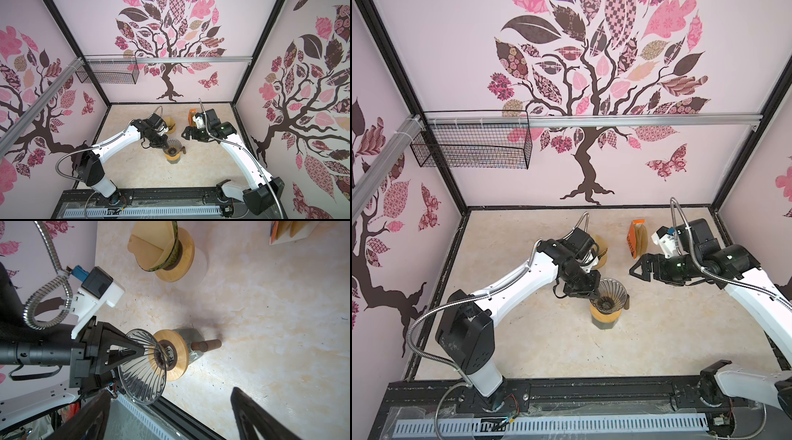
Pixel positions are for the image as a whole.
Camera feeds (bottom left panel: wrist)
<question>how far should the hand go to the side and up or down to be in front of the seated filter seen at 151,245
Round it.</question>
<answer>left 1 inch, then up 4 inches</answer>
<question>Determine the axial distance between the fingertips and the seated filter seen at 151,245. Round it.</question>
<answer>9 inches</answer>
